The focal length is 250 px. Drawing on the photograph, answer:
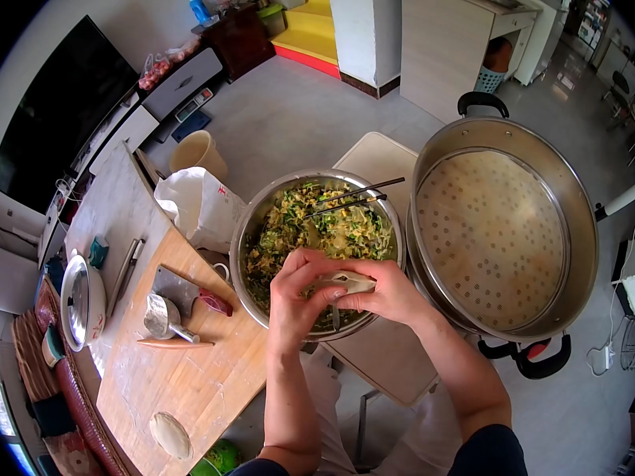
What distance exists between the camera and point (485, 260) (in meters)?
0.314

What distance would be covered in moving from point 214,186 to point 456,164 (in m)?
0.641

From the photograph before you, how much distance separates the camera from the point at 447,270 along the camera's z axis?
1.082 feet

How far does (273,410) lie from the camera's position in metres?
0.291

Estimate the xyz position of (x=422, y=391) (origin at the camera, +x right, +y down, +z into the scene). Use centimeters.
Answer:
(22.2, 32.8, 41.1)

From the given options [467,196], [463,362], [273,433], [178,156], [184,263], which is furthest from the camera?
[178,156]

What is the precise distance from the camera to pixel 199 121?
1401mm

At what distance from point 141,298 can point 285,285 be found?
0.590 meters

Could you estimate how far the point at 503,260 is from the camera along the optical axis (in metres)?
0.307

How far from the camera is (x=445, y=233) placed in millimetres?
345

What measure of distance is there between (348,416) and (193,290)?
77.3 cm

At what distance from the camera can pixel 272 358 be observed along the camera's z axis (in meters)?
0.291

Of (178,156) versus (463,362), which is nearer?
(463,362)

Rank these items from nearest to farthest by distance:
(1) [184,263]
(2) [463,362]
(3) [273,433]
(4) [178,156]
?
(2) [463,362] → (3) [273,433] → (1) [184,263] → (4) [178,156]

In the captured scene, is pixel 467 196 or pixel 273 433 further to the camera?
pixel 467 196

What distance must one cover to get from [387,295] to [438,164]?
0.248 metres

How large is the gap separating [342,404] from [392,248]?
77.9 cm

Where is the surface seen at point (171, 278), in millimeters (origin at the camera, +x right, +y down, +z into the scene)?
(-398, 106, 571)

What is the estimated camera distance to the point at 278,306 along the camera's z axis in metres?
0.285

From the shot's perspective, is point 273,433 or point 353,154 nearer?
point 273,433

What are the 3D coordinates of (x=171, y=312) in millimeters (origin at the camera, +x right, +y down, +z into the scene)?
(-352, 173, 489)

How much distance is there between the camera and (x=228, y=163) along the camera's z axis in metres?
1.234

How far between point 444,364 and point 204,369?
1.708ft
